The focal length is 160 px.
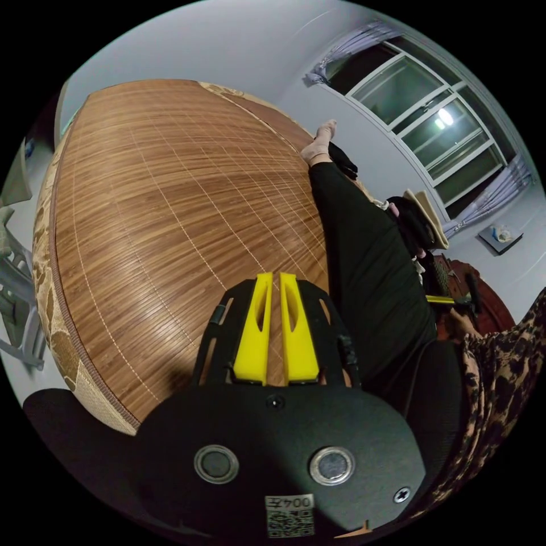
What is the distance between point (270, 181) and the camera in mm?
422

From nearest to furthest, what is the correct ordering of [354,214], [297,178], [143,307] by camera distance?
1. [143,307]
2. [354,214]
3. [297,178]

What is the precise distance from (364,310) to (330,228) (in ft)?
0.88

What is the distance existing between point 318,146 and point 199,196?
693 millimetres

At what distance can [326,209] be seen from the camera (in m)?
0.49

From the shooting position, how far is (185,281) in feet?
0.65

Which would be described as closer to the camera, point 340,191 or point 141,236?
point 141,236

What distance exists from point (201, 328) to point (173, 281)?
0.238 ft

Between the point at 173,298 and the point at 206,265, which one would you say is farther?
the point at 206,265

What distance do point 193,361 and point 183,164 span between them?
381mm

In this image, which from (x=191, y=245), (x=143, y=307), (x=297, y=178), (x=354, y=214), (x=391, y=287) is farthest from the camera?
(x=297, y=178)

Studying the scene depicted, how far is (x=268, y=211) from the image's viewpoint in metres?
0.36

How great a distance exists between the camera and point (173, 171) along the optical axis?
0.812ft

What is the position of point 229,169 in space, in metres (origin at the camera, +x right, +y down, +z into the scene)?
(-0.118, -0.271, 0.342)

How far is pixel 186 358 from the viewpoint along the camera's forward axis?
0.527ft

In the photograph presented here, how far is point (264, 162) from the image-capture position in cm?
45.6

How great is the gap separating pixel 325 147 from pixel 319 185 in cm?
30.5

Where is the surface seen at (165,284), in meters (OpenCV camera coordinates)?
(-0.146, 0.010, 0.182)

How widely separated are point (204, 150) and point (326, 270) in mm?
460

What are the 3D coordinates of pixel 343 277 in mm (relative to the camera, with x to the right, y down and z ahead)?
(157, 1, 352)

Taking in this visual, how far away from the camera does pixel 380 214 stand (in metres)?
0.38

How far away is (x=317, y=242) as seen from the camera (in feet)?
1.42

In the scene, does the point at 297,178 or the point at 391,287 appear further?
the point at 297,178
